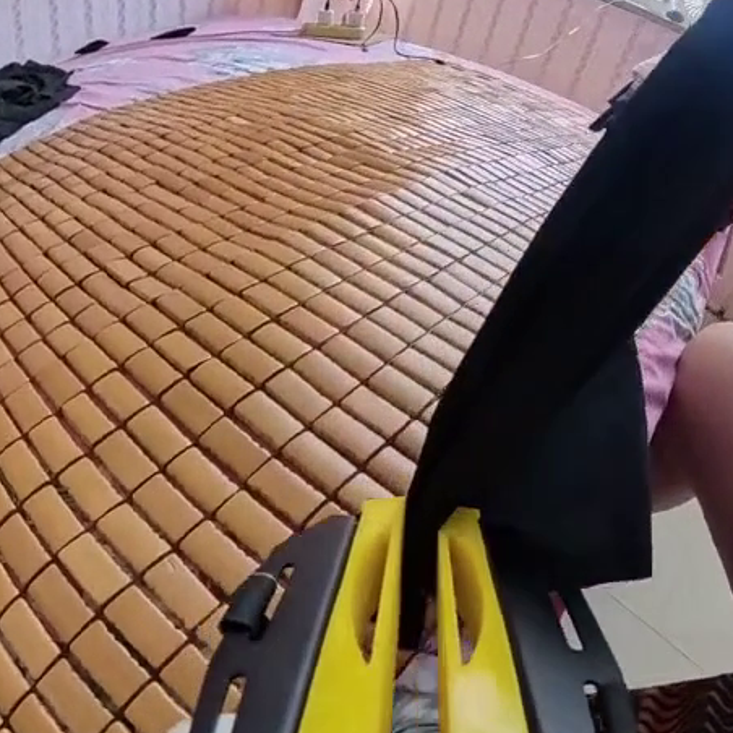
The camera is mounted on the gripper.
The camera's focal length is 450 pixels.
> Work out which of the surface at column 261, row 237 and the surface at column 727, row 304 is closer to the camera.
The nearer one is the surface at column 261, row 237.
> From the camera's point of view, how much farther is the surface at column 352, row 179 than the surface at column 36, row 472?
The gap is 26.9 cm.
> Is the surface at column 179, row 130 less than 100 cm out from the lens?
yes
